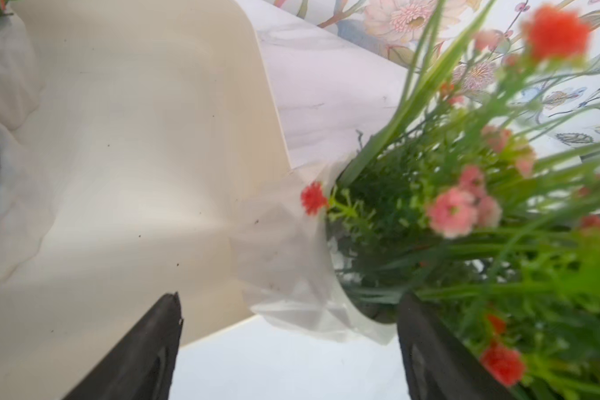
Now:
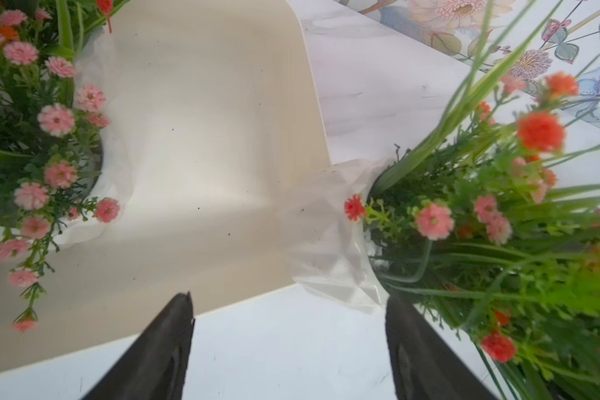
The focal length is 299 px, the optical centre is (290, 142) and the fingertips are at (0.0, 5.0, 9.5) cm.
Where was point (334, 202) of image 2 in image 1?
[291, 205]
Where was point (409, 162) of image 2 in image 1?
[374, 146]
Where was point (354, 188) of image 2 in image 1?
[314, 181]
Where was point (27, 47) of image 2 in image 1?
out of view
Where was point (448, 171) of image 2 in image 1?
[419, 157]
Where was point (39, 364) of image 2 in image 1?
out of view
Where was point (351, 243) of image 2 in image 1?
[312, 251]
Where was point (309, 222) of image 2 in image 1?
[264, 236]
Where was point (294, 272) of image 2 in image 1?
[251, 301]
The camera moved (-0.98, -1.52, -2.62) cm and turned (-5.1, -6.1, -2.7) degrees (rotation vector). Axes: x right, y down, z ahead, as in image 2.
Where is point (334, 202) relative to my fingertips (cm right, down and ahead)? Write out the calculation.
Match in image 1: (291, 205)
Lens distortion: small
Without the rotation = (291, 205) rotated by (5.1, 6.1, 2.7) degrees = (320, 179)
Shift in y = 179 - 202 = -23 px
Pixels from centre = 179 - 142 = 37 px
Depth = (focal length * move down - pixels from centre * move ahead) / shift = (299 * (-1.52) - 37 * (-2.62)) / (-23) = (-454.48 - (-96.94)) / (-23) = -357.54 / (-23) = 15.5 cm
Right of the camera = (x - centre x) * depth / focal length = (334 - 290) * 15.5 / 299 = 2.3 cm
Down from the camera = (y - centre y) * depth / focal length = (202 - 142) * 15.5 / 299 = 3.1 cm
Offset = (right, down, depth) - fingertips = (2.3, 3.1, 15.5) - (0.0, 5.0, 9.5) = (2.3, -1.9, 6.0) cm
Between the fingers? no
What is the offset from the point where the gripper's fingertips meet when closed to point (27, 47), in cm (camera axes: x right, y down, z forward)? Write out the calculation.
Match in image 1: out of view, so can't triangulate
Depth ≈ 12.3 cm
Right of the camera ≈ -10.9 cm
Down from the camera ≈ -3.7 cm
Offset = (right, down, depth) - fingertips = (-10.9, -3.7, 12.3) - (0.0, 5.0, 9.5) = (-10.9, -8.7, 2.8) cm
Between the fingers? no
